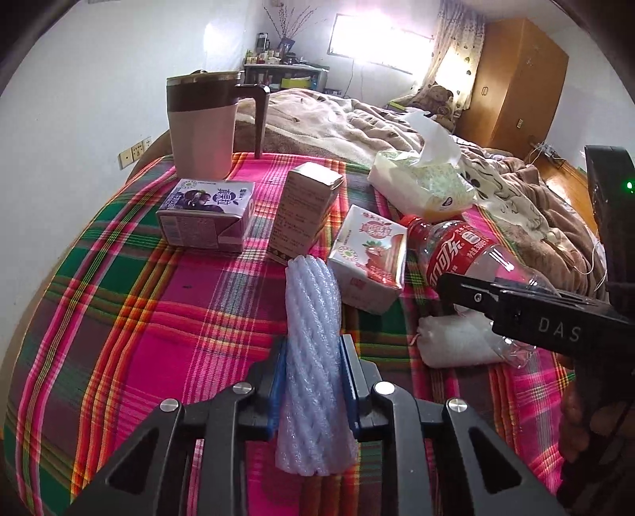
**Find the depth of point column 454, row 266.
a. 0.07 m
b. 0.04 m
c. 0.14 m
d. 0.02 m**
c. 0.14 m

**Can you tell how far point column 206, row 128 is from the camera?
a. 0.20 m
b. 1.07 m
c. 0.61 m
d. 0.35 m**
a. 0.20 m

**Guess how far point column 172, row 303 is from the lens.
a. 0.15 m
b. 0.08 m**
a. 0.15 m

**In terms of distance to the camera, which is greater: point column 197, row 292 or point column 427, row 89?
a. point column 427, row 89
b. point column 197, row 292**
a. point column 427, row 89

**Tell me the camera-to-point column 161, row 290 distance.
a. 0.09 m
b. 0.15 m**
b. 0.15 m

